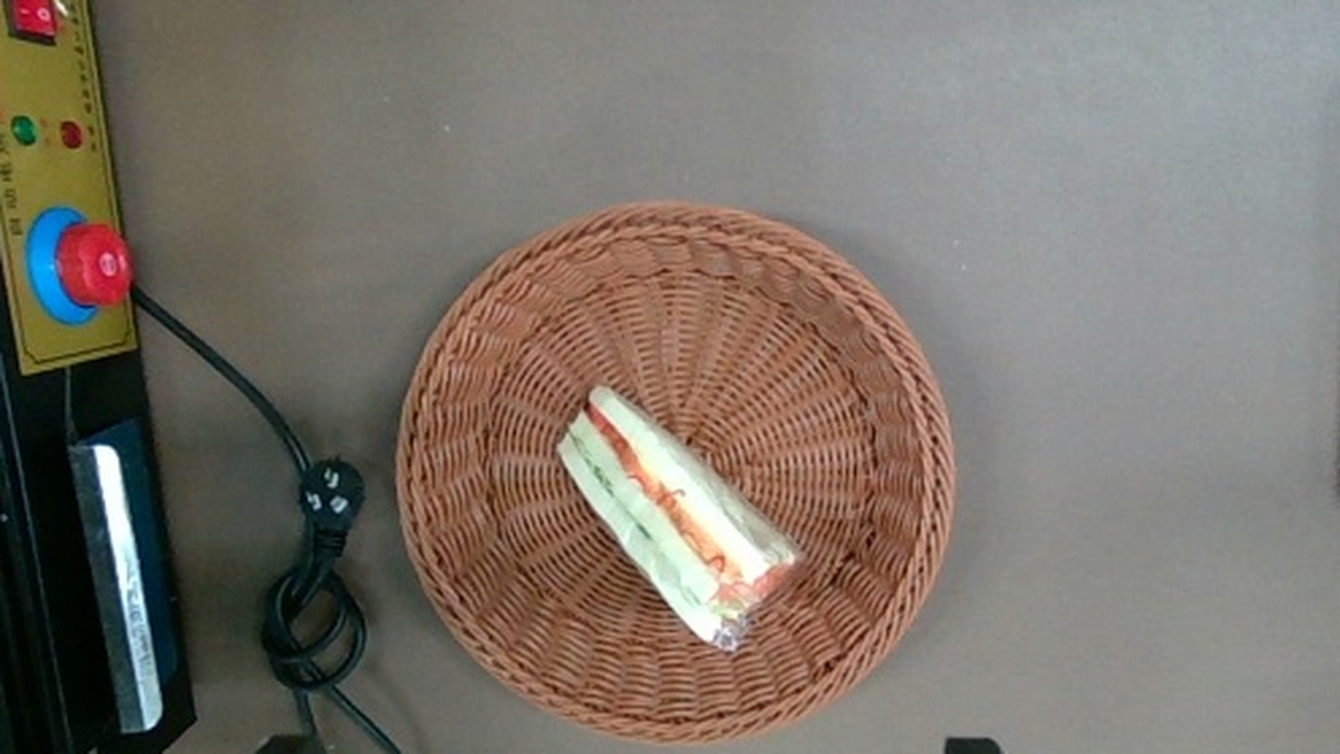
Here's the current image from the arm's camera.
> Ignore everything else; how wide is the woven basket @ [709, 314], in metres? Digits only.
0.289
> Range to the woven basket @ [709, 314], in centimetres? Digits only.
56.9
